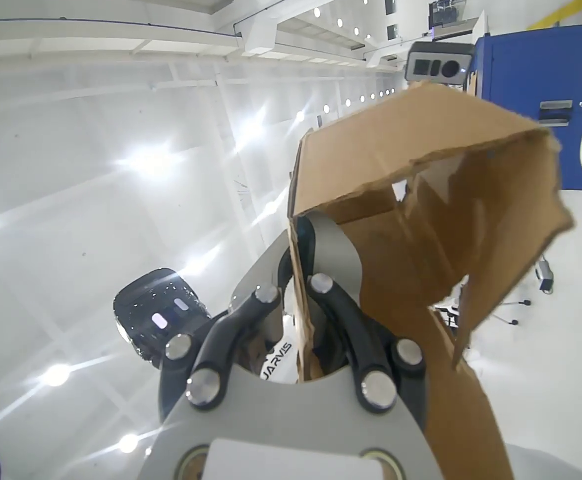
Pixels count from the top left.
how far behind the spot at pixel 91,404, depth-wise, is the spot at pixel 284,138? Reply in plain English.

The spot at pixel 284,138 is farther by 2.46 m.

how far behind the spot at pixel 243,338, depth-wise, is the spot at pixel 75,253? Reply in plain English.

The spot at pixel 75,253 is farther by 2.84 m.

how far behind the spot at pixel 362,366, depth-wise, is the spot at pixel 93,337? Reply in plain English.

The spot at pixel 93,337 is farther by 2.99 m.

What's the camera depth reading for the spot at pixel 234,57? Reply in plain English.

Maybe 4.39 m.

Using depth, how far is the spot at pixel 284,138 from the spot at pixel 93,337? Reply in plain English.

It's about 5.07 m.

